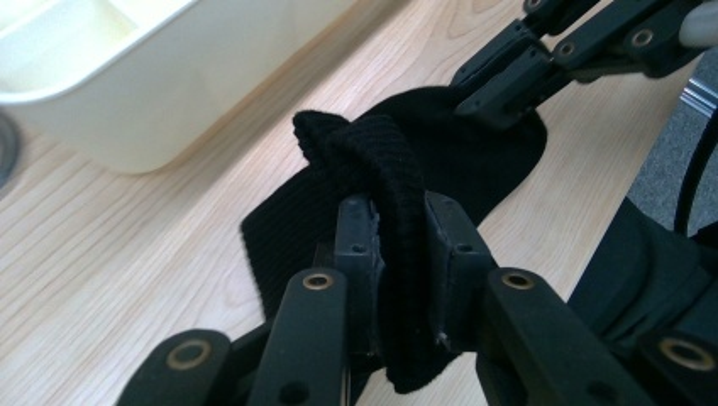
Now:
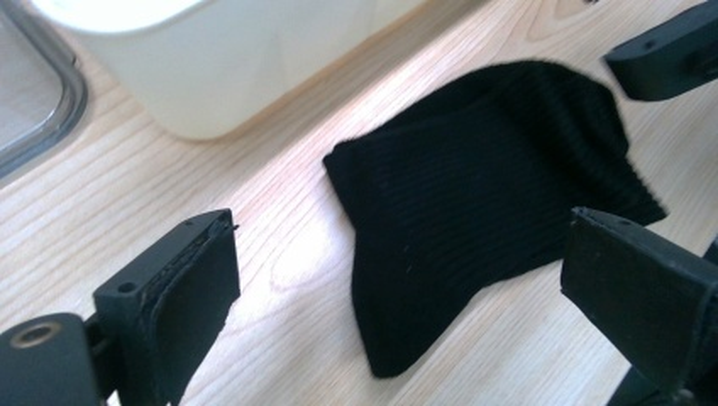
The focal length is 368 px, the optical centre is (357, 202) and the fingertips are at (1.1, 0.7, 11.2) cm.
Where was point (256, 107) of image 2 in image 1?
[192, 135]
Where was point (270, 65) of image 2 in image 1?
[197, 98]
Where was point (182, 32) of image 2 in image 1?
[101, 89]
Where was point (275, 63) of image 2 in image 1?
[202, 95]
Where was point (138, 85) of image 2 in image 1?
[68, 135]
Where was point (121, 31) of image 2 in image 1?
[45, 96]
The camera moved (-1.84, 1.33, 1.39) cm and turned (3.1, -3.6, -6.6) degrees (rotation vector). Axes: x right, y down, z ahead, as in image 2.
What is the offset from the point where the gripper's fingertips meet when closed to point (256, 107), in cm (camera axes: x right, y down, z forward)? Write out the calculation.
In image 1: (192, 135)
Lens distortion: small
Corrected for the turn = (192, 135) rotated by (-3.1, 3.6, 6.6) degrees = (228, 140)
Shift in y = 140 - 107 = 33 px
Pixels from centre = 140 - 202 = -62 px
Depth = (focal length * move down - pixels from centre * move ahead) / shift = (368 * 1.33 - (-62) * 1.39) / 33 = (489.44 - (-86.18)) / 33 = 575.62 / 33 = 17.4 cm
Right of the camera = (x - centre x) * depth / focal length = (256 - 357) * 17.4 / 368 = -4.8 cm
Down from the camera = (y - centre y) * depth / focal length = (107 - 202) * 17.4 / 368 = -4.5 cm
From the fingertips = (right, down, depth) - fingertips = (-4.8, -4.5, 17.4) - (1.1, 0.7, 11.2) = (-5.9, -5.2, 6.2) cm
Would the fingertips close on that exact spot? no
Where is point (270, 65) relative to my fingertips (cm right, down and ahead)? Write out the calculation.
In image 1: (197, 98)
Lens distortion: small
Corrected for the turn = (197, 98) rotated by (-3.1, 3.6, 6.6) degrees = (237, 106)
Shift in y = 106 - 65 = 41 px
Pixels from centre = 106 - 202 = -96 px
Depth = (focal length * move down - pixels from centre * move ahead) / shift = (368 * 1.33 - (-96) * 1.39) / 41 = (489.44 - (-133.44)) / 41 = 622.88 / 41 = 15.2 cm
Right of the camera = (x - centre x) * depth / focal length = (270 - 357) * 15.2 / 368 = -3.6 cm
Down from the camera = (y - centre y) * depth / focal length = (65 - 202) * 15.2 / 368 = -5.7 cm
From the fingertips = (right, down, depth) - fingertips = (-3.6, -5.7, 15.2) - (1.1, 0.7, 11.2) = (-4.7, -6.4, 4.0) cm
Would the fingertips close on that exact spot? no
